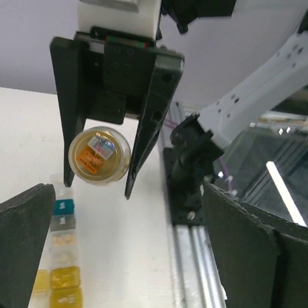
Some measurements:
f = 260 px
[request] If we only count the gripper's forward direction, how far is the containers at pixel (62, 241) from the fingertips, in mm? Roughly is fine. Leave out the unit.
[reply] 73
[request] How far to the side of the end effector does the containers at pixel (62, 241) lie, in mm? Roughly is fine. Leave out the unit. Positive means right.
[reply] -102
